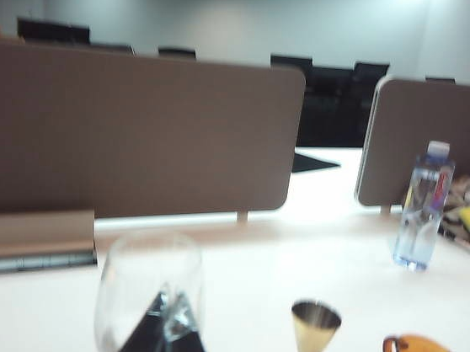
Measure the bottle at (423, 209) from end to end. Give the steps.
Actual span: about 23.6 cm
Opposite edges: (409, 268), (440, 142)
Span in pixels = sqrt((440 - 409)^2 + (268 - 142)^2) = 130 px
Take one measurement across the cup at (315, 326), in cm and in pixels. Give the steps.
Actual span: about 4.1 cm
Opposite edges: (295, 329), (340, 323)
Span in pixels = sqrt((340 - 295)^2 + (329 - 323)^2) = 45 px
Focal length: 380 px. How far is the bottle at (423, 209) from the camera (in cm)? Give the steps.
Depth = focal length * actual span / span in pixels = 380 * 23.6 / 130 = 69.0 cm
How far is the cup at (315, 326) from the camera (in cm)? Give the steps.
Depth = focal length * actual span / span in pixels = 380 * 4.1 / 45 = 34.6 cm
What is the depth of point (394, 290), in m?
0.623
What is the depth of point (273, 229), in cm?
81.6
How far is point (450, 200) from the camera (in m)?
0.889
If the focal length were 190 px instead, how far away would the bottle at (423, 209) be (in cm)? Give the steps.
Depth = focal length * actual span / span in pixels = 190 * 23.6 / 130 = 34.5 cm
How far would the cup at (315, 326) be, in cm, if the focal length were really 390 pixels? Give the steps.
Depth = focal length * actual span / span in pixels = 390 * 4.1 / 45 = 35.5 cm
